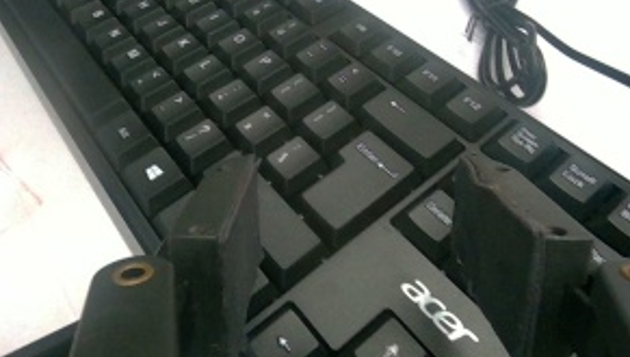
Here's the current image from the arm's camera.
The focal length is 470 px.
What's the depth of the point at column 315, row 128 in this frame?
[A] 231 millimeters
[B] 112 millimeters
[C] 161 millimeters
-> C
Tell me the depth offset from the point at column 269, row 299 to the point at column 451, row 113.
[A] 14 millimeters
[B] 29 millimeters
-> B
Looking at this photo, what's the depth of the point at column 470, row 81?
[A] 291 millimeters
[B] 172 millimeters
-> B
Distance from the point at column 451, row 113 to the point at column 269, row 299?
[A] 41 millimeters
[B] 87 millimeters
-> B
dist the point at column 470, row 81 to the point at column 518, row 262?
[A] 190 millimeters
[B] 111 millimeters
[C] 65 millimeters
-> B
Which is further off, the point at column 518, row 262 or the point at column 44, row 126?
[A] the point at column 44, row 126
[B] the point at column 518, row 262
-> A
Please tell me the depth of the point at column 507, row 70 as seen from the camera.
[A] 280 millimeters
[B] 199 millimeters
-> B
